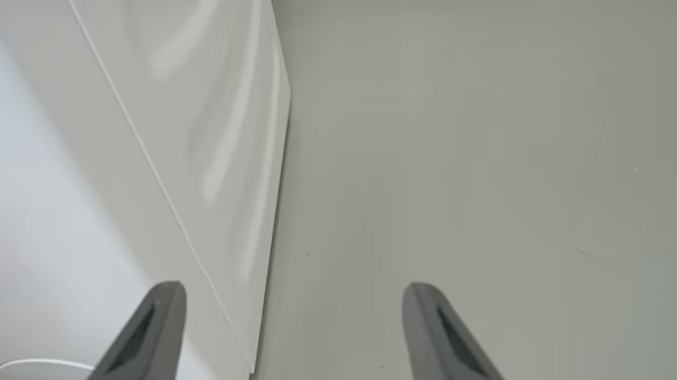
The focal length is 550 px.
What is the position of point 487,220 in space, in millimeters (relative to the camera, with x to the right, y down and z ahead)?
(133, 29, 513)

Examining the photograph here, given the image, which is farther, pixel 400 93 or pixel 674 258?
pixel 400 93

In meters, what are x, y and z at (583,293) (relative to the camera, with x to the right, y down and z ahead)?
(0.190, 0.081, 0.448)

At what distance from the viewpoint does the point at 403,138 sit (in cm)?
61.2

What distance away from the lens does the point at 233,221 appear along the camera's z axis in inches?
15.74

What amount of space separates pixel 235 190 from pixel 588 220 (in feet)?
1.001

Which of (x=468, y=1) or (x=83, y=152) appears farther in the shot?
(x=468, y=1)

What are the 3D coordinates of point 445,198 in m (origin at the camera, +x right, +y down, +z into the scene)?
(0.102, 0.009, 0.541)

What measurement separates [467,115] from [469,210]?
0.466 ft

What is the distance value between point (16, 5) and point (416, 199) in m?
0.418

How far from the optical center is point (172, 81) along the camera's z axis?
307 mm

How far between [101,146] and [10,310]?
0.394 feet

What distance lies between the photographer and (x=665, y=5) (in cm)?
71.5

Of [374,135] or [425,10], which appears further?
[425,10]

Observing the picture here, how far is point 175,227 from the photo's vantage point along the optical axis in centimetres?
29.4

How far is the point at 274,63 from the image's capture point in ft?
1.960

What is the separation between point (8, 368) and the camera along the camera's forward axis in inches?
12.65

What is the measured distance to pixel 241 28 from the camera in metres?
0.472

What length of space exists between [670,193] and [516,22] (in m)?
0.322

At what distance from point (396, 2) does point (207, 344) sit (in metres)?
0.635

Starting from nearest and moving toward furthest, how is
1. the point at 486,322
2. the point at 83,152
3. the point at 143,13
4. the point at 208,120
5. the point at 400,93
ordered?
the point at 83,152
the point at 143,13
the point at 208,120
the point at 486,322
the point at 400,93

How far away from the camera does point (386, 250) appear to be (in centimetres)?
50.4

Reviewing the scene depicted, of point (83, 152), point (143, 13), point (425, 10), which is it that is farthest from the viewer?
point (425, 10)
